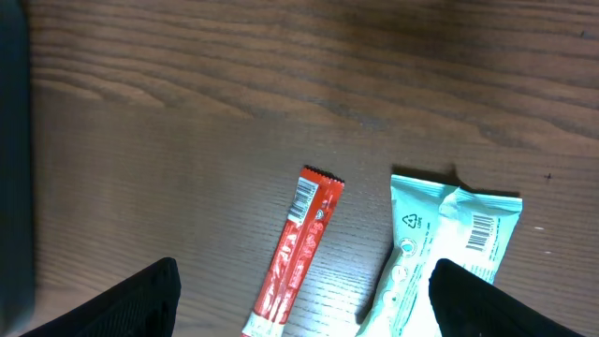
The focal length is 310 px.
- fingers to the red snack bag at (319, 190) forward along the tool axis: 124 millimeters
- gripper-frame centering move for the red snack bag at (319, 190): right: 14 millimeters and down: 41 millimeters
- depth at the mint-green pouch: 193 millimeters
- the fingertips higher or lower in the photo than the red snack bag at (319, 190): lower
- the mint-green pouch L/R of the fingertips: right
